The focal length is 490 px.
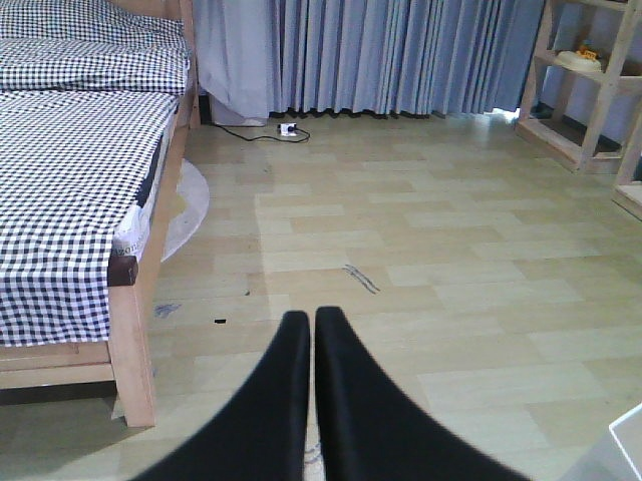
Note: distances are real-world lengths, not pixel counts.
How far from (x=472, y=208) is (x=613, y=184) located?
763mm

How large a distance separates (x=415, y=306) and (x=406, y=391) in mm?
355

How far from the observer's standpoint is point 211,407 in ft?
3.94

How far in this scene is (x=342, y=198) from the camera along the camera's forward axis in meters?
2.22

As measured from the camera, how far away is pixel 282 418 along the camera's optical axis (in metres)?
0.07

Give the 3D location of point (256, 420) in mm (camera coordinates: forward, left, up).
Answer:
(73, 8, -29)

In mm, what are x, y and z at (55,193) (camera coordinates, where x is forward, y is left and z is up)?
(1083, 554, 56)

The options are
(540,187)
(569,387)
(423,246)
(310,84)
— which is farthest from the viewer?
(310,84)

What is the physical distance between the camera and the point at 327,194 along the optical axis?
2245mm

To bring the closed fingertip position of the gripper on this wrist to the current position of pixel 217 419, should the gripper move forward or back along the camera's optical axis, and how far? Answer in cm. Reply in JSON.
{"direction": "back", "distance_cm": 4.7}

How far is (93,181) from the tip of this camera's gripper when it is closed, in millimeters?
1150

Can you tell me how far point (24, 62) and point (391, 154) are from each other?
5.719 ft

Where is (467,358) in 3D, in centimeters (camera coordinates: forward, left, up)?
(140.8, -44.1, -39.1)

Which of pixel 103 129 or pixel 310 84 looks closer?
pixel 103 129

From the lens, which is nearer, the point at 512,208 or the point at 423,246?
the point at 423,246

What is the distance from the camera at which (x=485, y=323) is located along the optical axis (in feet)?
5.05

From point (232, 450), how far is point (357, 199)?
7.118ft

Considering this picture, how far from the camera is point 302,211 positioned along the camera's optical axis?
209.8cm

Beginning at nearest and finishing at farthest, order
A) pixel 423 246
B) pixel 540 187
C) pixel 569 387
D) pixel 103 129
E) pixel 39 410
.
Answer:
pixel 39 410 < pixel 569 387 < pixel 103 129 < pixel 423 246 < pixel 540 187

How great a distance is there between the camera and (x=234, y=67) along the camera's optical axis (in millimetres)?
2783

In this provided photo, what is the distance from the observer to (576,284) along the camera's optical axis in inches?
68.85

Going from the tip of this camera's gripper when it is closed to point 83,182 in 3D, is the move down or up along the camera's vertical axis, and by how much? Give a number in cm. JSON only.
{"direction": "up", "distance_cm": 11.5}

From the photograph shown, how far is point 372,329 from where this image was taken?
4.881 ft

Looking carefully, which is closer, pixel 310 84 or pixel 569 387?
pixel 569 387

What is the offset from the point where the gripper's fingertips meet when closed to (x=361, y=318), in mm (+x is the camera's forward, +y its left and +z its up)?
(1406, -154, -273)

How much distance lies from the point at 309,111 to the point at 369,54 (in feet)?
1.72

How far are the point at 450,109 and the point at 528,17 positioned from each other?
69.2 cm
